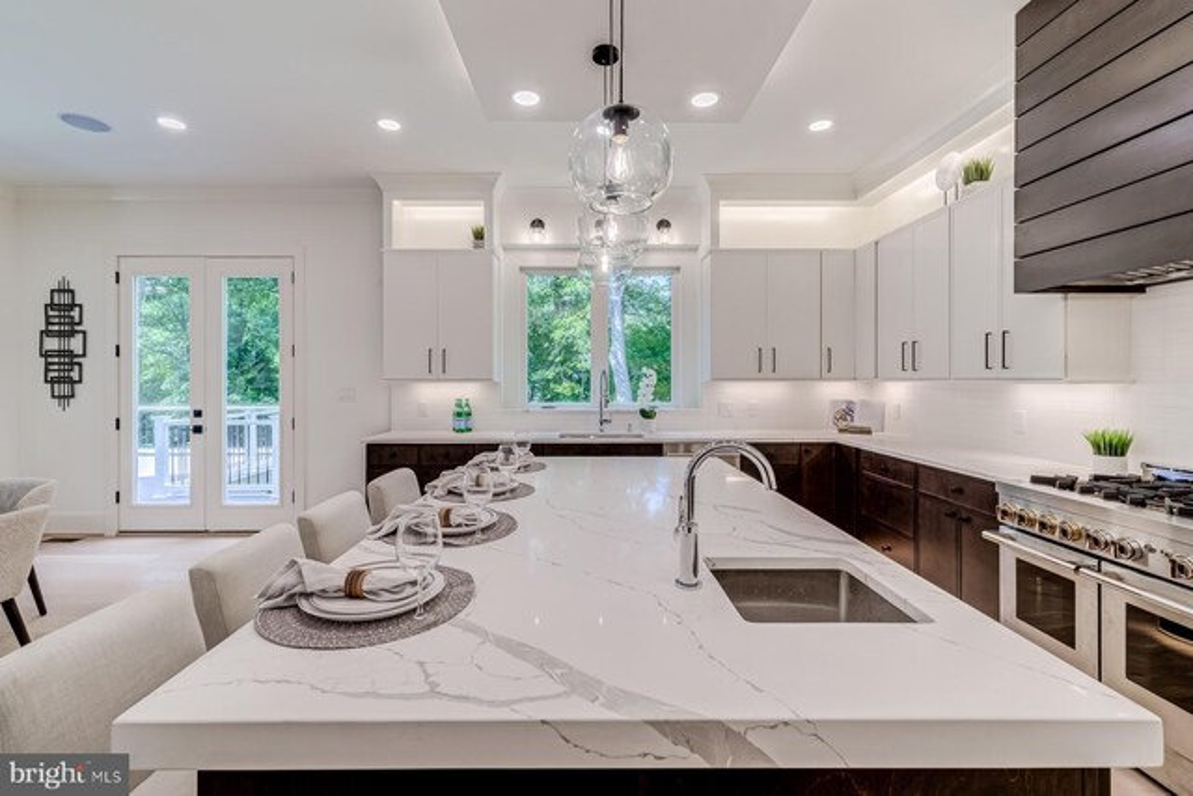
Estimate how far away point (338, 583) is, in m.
0.998
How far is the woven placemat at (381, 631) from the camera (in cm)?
90.4
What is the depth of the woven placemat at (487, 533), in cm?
146.5
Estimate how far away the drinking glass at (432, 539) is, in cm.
110.5
